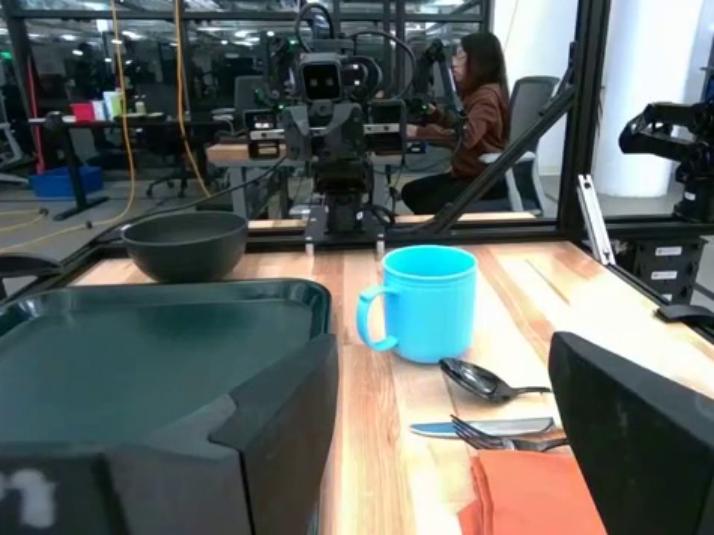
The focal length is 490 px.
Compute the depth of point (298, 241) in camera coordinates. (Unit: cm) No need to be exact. about 76 cm
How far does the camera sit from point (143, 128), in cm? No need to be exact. about 406 cm
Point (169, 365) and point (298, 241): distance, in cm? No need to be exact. about 33 cm
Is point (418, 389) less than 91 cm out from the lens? yes
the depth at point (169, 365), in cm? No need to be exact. about 46 cm
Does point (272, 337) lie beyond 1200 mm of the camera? no
